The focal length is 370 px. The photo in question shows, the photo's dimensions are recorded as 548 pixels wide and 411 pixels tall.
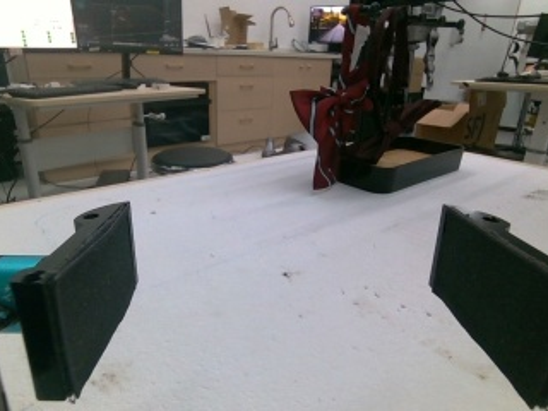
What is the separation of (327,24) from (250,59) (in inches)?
40.74

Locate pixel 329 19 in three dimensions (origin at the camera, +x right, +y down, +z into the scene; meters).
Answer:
(0.511, -1.729, 3.478)

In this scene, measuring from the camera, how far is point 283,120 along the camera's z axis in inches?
132.16

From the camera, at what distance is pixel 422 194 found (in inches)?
16.64

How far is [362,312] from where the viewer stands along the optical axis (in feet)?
0.713

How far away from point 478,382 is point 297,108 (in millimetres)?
290

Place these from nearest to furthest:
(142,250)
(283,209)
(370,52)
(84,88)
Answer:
(142,250), (283,209), (370,52), (84,88)

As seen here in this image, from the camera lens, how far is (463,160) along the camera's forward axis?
0.573 m

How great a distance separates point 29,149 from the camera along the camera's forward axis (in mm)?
1487

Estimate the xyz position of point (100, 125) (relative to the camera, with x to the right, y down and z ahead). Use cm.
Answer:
(-103.4, -47.4, 212.4)

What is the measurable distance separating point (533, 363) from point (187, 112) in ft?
9.424

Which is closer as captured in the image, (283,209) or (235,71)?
(283,209)

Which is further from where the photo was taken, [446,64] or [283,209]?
[446,64]

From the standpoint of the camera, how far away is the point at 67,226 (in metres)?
0.302

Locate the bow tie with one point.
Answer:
(338, 110)

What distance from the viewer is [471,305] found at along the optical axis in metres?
0.086

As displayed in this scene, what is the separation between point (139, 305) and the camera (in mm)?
209

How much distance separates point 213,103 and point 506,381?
285.8cm
